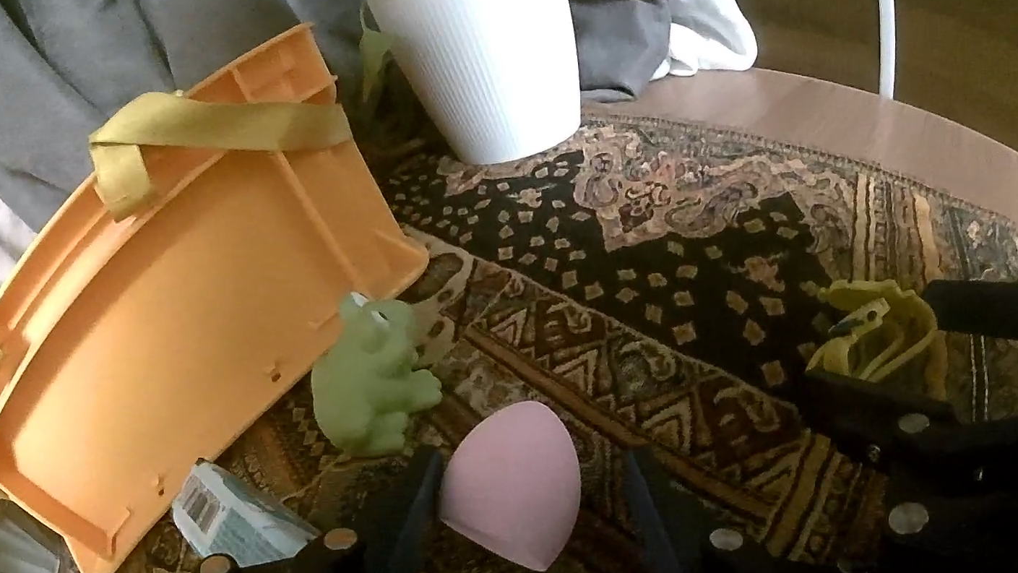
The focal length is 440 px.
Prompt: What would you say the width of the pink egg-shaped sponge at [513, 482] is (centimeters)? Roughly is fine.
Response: 4

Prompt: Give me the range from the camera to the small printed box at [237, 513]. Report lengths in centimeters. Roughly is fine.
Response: 9

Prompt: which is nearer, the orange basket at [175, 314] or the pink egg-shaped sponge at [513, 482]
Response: pink egg-shaped sponge

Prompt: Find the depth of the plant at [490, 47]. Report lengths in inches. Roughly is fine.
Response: 9

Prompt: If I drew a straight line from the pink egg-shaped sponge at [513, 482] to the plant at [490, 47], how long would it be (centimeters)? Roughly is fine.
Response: 25

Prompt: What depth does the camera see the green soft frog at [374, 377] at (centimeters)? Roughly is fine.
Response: 15

